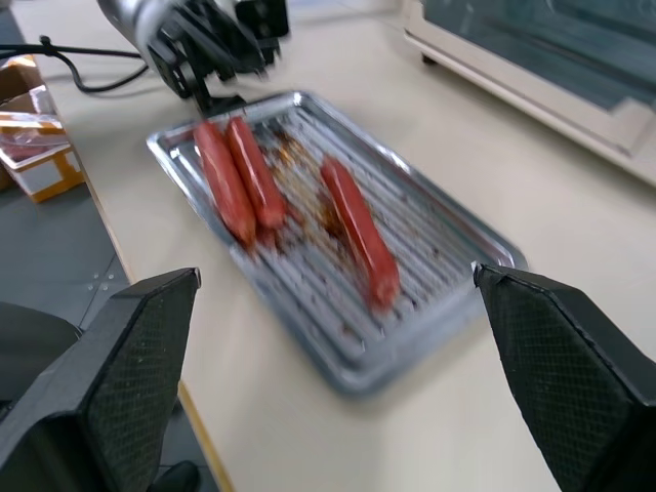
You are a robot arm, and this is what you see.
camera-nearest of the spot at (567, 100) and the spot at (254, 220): The spot at (254, 220)
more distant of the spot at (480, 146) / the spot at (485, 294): The spot at (480, 146)
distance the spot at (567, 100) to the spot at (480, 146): 72 mm
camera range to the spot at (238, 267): 241 mm
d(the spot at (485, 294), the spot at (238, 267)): 167 mm
